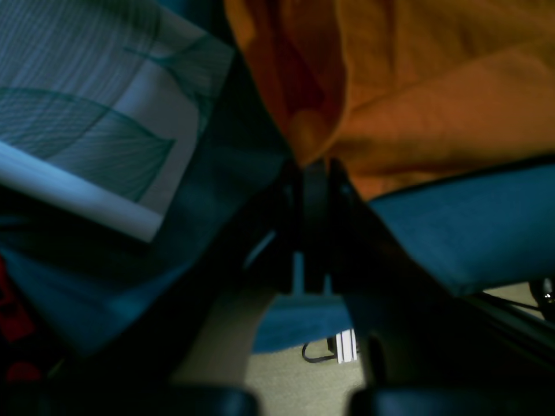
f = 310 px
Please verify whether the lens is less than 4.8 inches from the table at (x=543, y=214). nope
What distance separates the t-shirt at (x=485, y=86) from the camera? about 6.7 inches
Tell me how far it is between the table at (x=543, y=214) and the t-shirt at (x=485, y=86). about 3.6 inches
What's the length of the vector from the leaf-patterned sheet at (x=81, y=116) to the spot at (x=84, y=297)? about 3.4 inches
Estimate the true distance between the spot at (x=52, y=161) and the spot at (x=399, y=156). about 6.6 inches
